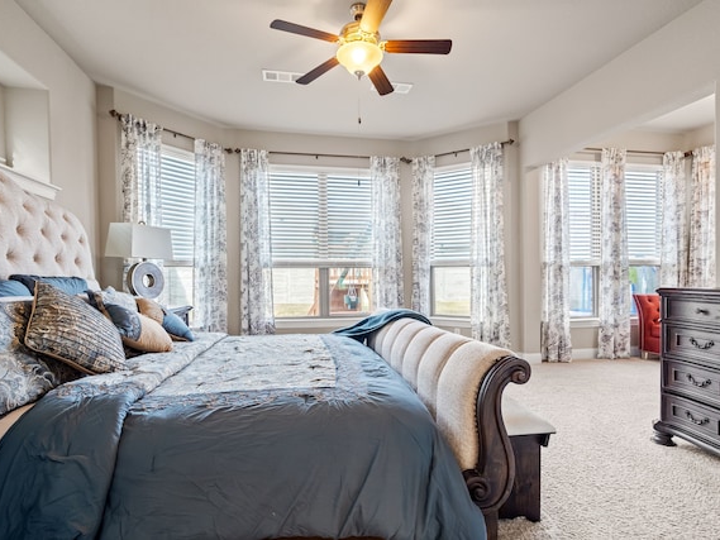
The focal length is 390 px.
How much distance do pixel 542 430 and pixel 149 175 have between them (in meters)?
4.08

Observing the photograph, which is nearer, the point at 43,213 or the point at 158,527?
the point at 158,527

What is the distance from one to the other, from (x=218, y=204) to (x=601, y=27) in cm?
400

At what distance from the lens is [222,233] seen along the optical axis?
4.62m

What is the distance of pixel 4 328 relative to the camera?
1.40 metres

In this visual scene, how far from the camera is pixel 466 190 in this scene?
505 cm

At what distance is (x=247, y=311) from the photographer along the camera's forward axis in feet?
15.6

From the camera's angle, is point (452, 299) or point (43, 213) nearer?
point (43, 213)

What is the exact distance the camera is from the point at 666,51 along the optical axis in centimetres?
283

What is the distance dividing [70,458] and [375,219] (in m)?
4.33

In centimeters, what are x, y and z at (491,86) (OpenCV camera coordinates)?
(129, -180, 382)

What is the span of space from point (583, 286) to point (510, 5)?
375cm

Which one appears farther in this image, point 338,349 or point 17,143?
point 17,143

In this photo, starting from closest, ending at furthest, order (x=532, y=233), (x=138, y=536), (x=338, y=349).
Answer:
(x=138, y=536)
(x=338, y=349)
(x=532, y=233)

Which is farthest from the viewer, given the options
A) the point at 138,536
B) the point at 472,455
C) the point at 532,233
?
the point at 532,233

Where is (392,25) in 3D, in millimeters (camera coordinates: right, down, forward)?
(242, -1783, 2857)

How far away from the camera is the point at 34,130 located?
9.79ft

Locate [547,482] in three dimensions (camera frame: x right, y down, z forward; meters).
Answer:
(0.99, 1.12, 2.04)

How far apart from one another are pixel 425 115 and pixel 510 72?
1.14 m

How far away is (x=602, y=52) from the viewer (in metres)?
3.19

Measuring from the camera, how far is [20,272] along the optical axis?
217cm

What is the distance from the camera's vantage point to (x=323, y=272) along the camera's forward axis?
5.18 m

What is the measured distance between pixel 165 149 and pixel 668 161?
6263mm
